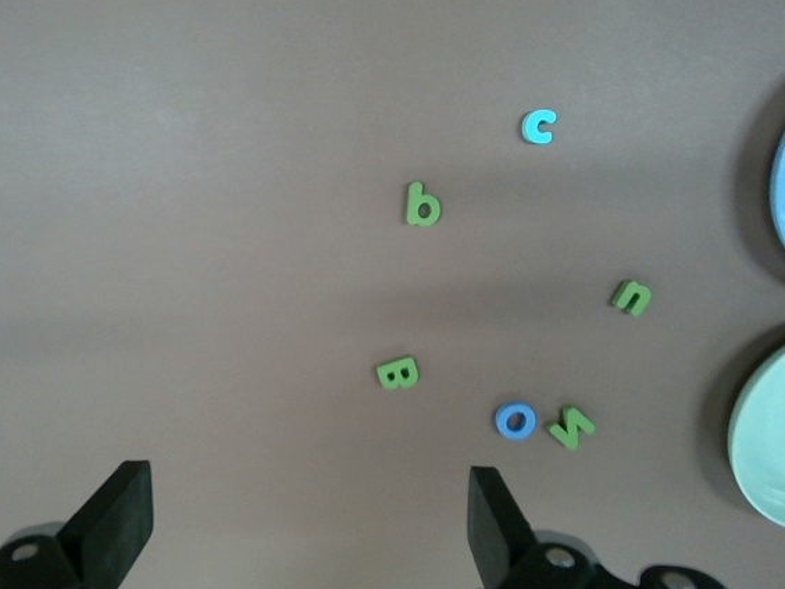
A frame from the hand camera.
[request] Tell me if the small green letter near 398,372 is further right than the fingers. Return a boolean.
[reply] True
[request] If we only count the gripper's forward direction, how far is the small green letter near 398,372 from the fingertips? Round it.
[reply] 28 cm.
